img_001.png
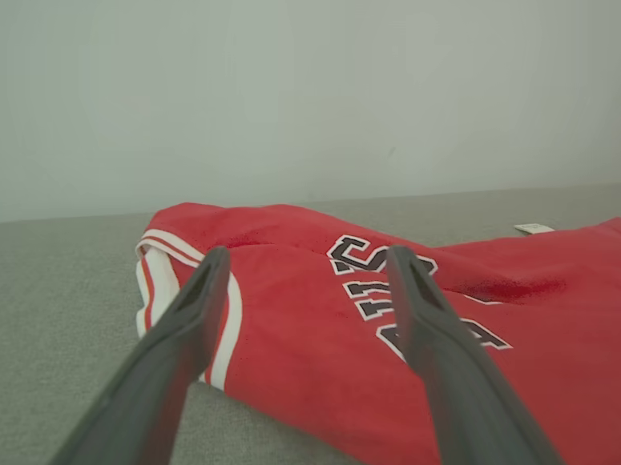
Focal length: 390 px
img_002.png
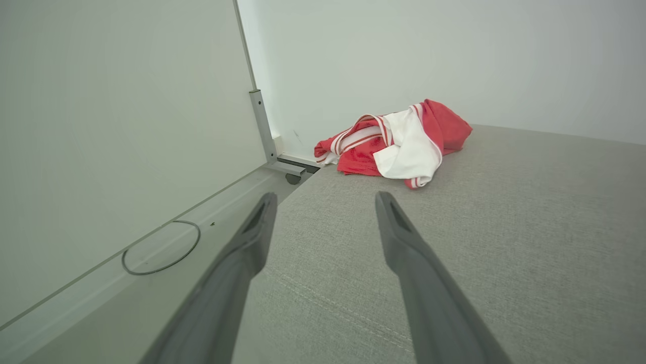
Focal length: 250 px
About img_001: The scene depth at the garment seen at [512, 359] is 206 millimeters.
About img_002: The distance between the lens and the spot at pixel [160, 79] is 679 millimeters.
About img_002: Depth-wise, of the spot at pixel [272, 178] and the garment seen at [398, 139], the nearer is the garment seen at [398, 139].
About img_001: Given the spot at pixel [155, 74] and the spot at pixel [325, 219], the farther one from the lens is the spot at pixel [155, 74].
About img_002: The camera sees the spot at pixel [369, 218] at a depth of 308 millimeters.
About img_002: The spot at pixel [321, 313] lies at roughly 231 millimeters from the camera.
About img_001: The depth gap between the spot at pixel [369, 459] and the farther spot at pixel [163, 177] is 363 millimeters.
